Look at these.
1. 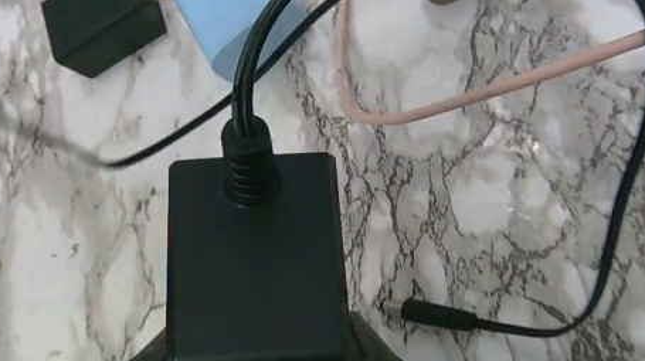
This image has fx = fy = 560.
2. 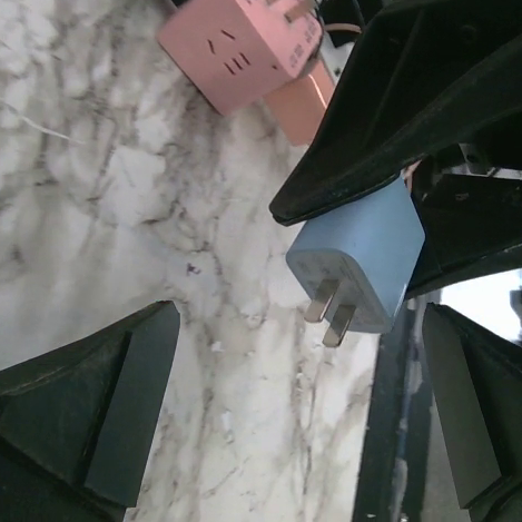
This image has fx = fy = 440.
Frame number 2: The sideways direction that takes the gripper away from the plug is left.
